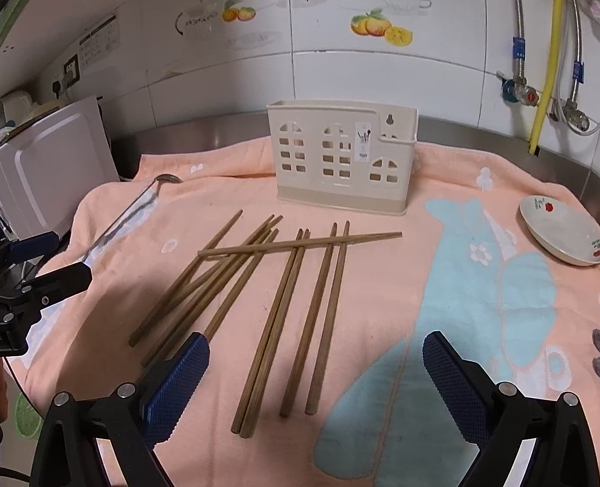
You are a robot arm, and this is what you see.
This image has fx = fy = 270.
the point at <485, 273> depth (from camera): 24.8 cm.
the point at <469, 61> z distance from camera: 29.6 cm.
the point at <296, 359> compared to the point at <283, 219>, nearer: The point at <296, 359>.
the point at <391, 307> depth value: 22.9 cm.
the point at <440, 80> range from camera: 33.6 cm.
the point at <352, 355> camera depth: 19.5 cm.
